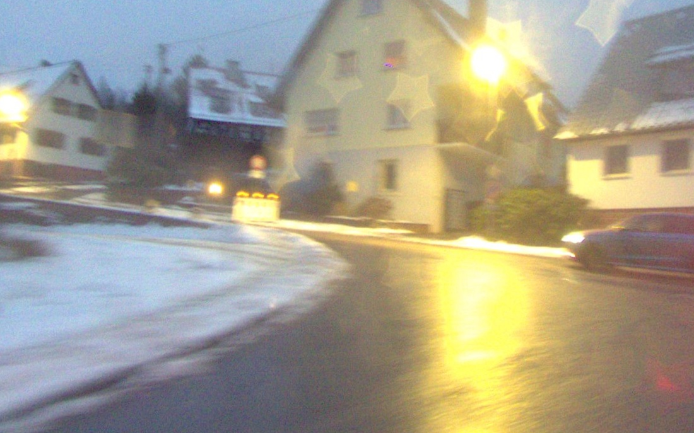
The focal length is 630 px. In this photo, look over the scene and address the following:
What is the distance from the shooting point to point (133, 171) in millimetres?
39884

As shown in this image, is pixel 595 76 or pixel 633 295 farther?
pixel 595 76

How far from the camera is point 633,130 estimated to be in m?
21.2

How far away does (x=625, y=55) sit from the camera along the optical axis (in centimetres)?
2465

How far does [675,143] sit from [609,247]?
8604 millimetres

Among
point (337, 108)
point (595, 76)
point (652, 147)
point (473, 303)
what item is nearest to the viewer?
point (473, 303)

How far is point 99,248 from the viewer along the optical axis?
11.7 metres

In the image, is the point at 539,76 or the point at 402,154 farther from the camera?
the point at 539,76

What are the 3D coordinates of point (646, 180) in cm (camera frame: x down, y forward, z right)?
(-117, 2121, 997)

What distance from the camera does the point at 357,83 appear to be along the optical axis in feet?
101

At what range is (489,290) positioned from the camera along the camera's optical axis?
992cm

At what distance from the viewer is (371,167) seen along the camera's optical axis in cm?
2991

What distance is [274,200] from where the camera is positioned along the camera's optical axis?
2827 cm

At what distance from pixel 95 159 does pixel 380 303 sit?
165 feet

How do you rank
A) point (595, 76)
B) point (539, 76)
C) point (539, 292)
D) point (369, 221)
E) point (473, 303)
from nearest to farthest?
point (473, 303)
point (539, 292)
point (595, 76)
point (369, 221)
point (539, 76)

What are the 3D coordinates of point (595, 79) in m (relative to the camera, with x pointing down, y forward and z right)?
(-5.16, 24.67, 9.66)

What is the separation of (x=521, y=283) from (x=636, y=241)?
15.9 feet

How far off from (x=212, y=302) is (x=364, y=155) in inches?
930

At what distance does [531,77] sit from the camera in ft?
111

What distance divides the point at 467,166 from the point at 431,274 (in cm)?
2006

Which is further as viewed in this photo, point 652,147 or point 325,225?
point 325,225

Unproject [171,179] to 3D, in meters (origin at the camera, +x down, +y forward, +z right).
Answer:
(-2.79, 48.77, -13.82)

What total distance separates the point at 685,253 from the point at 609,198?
911cm
